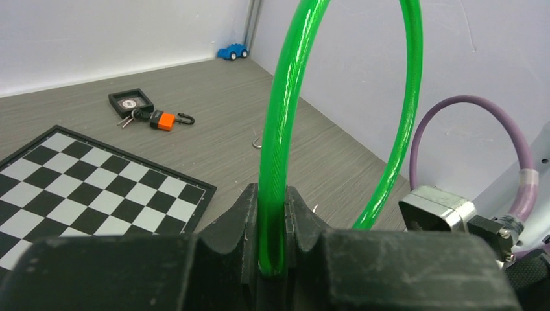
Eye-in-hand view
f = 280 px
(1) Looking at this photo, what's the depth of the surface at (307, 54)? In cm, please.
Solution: Close to 10.1 centimeters.
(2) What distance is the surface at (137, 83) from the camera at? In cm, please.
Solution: About 68.1 centimeters.
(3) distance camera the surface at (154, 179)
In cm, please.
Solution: It's 48.1 centimeters away.
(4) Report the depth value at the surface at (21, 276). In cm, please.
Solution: About 3.1 centimeters.
